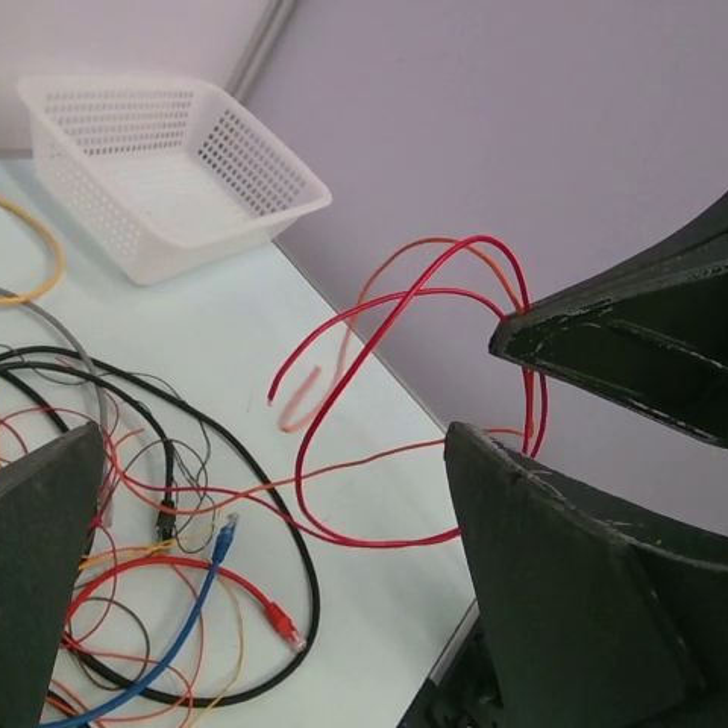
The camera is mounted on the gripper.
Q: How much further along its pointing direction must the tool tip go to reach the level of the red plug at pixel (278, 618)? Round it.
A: 7 centimetres more.
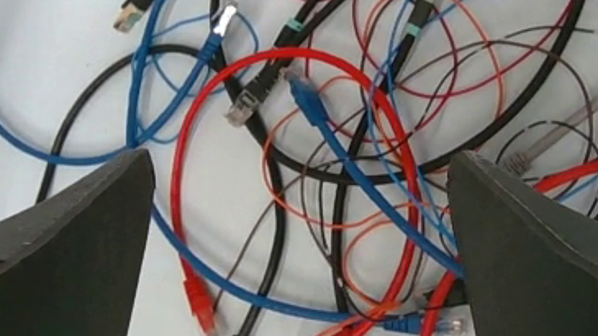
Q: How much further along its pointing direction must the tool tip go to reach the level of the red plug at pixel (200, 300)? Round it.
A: 7 centimetres more.
